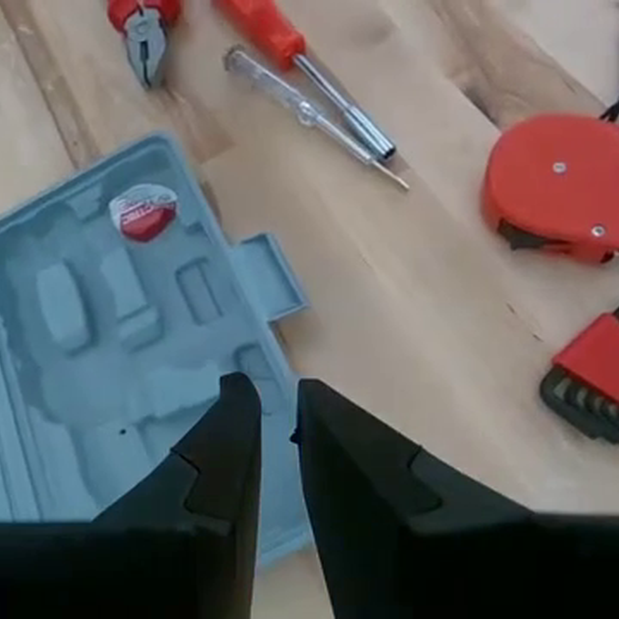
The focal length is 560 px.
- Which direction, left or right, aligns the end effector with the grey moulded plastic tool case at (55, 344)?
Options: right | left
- left
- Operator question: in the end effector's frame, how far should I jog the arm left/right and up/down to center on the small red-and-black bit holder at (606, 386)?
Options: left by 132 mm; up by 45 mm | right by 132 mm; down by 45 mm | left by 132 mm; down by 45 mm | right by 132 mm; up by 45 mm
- right by 132 mm; down by 45 mm
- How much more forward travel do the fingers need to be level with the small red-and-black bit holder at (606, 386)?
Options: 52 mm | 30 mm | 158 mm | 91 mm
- 91 mm
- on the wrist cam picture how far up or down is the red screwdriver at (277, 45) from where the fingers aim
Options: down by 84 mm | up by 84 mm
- up by 84 mm
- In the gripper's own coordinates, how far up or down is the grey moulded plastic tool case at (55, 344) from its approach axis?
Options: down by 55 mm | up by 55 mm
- down by 55 mm
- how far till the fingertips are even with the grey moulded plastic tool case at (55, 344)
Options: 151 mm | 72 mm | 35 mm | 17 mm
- 151 mm
